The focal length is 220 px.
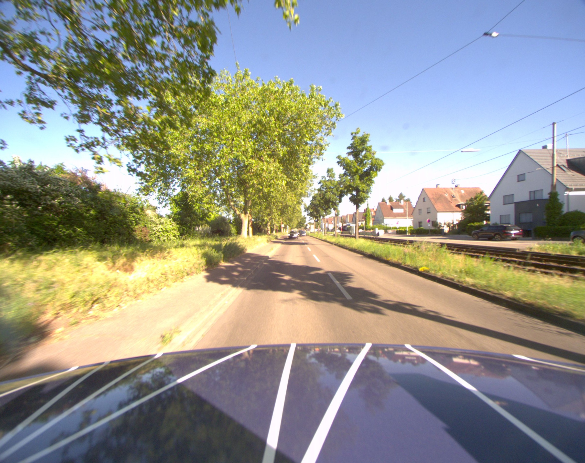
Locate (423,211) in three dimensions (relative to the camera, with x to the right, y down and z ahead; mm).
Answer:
(31385, -4874, 52899)

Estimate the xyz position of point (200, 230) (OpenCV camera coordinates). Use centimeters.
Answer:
(-1134, -9, 2739)

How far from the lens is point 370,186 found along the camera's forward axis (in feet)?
63.2

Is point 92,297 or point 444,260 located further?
point 444,260

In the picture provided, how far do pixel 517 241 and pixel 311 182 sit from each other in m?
27.0

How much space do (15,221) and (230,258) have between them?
8.15m

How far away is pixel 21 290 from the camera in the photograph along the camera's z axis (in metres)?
3.51

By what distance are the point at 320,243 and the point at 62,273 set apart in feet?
65.9

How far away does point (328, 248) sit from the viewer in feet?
59.4

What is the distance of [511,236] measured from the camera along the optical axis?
21914mm

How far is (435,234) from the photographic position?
36.8m

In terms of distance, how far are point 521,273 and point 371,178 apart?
1232 centimetres

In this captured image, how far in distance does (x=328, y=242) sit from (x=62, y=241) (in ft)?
68.6

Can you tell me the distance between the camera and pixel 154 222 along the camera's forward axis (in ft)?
57.6

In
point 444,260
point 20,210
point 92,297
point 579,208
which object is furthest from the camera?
point 579,208

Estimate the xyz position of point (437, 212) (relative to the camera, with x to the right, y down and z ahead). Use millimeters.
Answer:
(31562, -4092, 48357)

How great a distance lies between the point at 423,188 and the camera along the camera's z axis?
5267 cm

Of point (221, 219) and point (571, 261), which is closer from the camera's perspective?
point (571, 261)

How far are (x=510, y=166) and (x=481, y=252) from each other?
1138 inches

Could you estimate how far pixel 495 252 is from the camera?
11.7m

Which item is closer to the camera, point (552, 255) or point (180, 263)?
point (180, 263)

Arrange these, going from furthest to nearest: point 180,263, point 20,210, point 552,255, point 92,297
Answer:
point 552,255, point 20,210, point 180,263, point 92,297

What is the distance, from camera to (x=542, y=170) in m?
27.1
